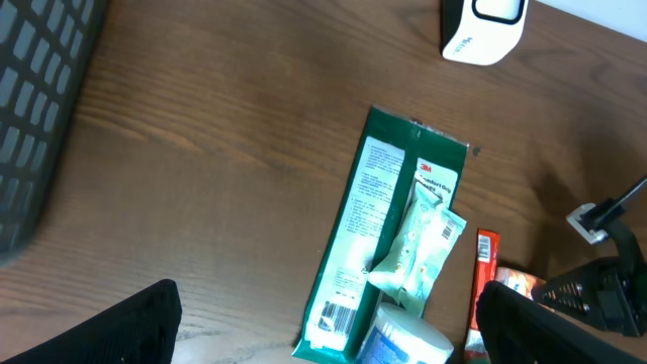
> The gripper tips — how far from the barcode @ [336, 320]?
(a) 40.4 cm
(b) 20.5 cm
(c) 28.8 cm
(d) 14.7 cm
c
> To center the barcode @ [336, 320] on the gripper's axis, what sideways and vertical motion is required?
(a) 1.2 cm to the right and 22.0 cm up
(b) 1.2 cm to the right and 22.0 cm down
b
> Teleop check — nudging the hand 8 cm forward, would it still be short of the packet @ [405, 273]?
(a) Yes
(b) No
a
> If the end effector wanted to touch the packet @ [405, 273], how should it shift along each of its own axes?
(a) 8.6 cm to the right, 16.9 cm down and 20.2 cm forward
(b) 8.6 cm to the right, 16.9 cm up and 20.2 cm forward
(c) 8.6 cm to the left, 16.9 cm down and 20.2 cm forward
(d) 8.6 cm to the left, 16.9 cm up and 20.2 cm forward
a
